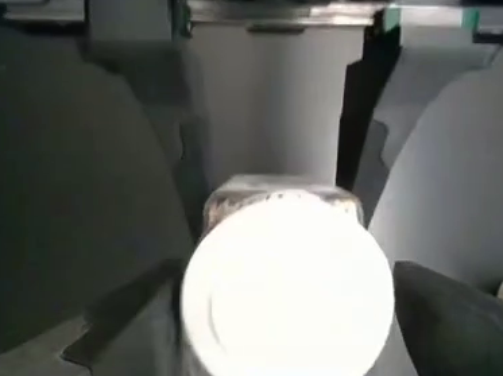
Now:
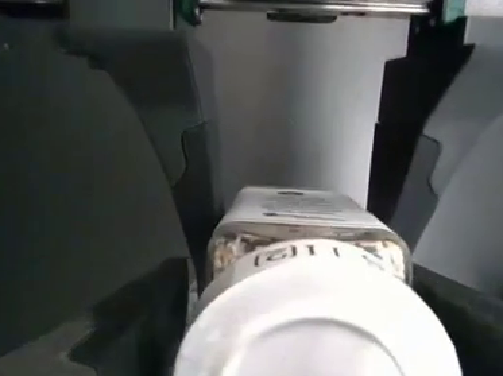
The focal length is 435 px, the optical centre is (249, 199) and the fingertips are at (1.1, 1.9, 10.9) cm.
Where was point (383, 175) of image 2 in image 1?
[345, 157]
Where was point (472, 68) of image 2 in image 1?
[404, 63]
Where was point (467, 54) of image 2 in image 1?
[398, 53]
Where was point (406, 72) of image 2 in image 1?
[359, 71]
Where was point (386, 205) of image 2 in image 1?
[349, 179]
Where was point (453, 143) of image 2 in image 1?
[397, 125]
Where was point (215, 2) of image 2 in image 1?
[203, 19]
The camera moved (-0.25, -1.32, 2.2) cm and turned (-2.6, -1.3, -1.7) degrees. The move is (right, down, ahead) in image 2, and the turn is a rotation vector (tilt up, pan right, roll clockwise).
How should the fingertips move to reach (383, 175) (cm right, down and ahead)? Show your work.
Match in image 1: (345, 157)
Lens distortion: small
Corrected for the turn = (345, 157) rotated by (2.6, 1.3, 1.7) degrees = (357, 140)
Shift in y = 140 − 175 = -35 px
Pixels from centre = 140 − 199 = -59 px
Depth = (focal length × move down − pixels from centre × move ahead) ÷ shift = (435 × (-1.32) − (-59) × 2.2) ÷ (-35) = (-574.2 − (-129.8)) ÷ (-35) = -444.4 ÷ (-35) = 12.7 cm
Right of the camera = (x − centre x) × depth ÷ focal length = (383 − 249) × 12.7 ÷ 435 = 3.9 cm
Down from the camera = (y − centre y) × depth ÷ focal length = (175 − 199) × 12.7 ÷ 435 = -0.7 cm
Offset = (right, down, depth) − fingertips = (3.9, -0.7, 12.7) − (1.1, 1.9, 10.9) = (2.8, -2.6, 1.8) cm
Between the fingers? no
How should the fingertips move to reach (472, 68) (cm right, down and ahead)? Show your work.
Match in image 1: (404, 63)
Lens distortion: small
Corrected for the turn = (404, 63) rotated by (2.6, 1.3, 1.7) degrees = (422, 45)
Shift in x = 422 − 472 = -50 px
Pixels from centre = 422 − 249 = 173 px
Depth = (focal length × move right − pixels from centre × move ahead) ÷ shift = (435 × (-0.25) − 173 × 2.2) ÷ (-50) = (-108.75 − 380.6) ÷ (-50) = -489.35 ÷ (-50) = 9.8 cm
Right of the camera = (x − centre x) × depth ÷ focal length = (472 − 249) × 9.8 ÷ 435 = 5.0 cm
Down from the camera = (y − centre y) × depth ÷ focal length = (68 − 199) × 9.8 ÷ 435 = -3.0 cm
Offset = (right, down, depth) − fingertips = (5.0, -3.0, 9.8) − (1.1, 1.9, 10.9) = (3.9, -4.9, -1.1) cm
Between the fingers? no
